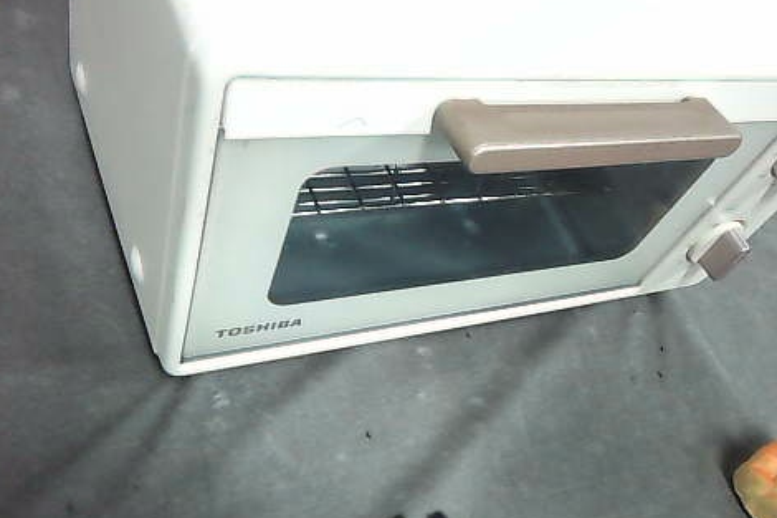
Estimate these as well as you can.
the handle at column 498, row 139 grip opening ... 24 millimeters
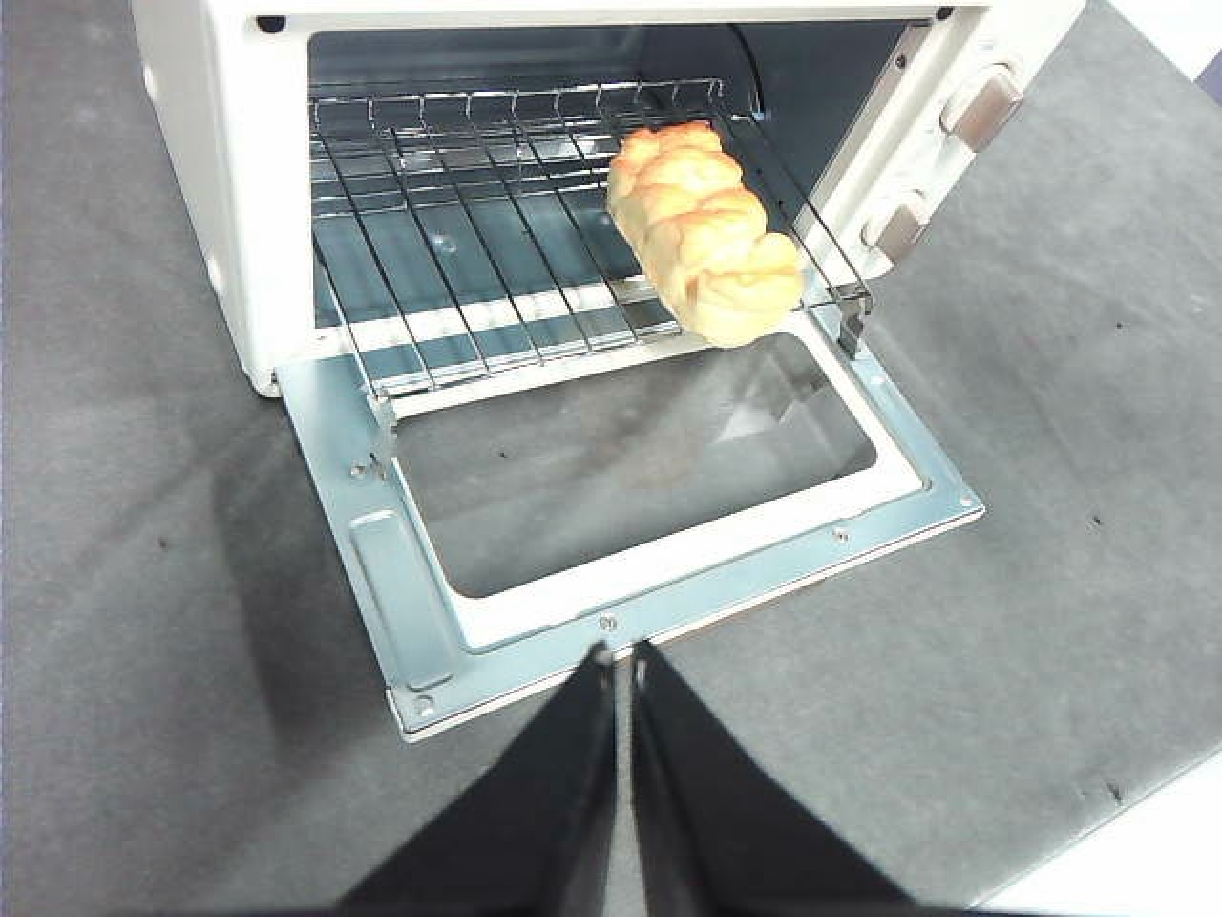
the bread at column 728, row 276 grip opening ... 56 millimeters
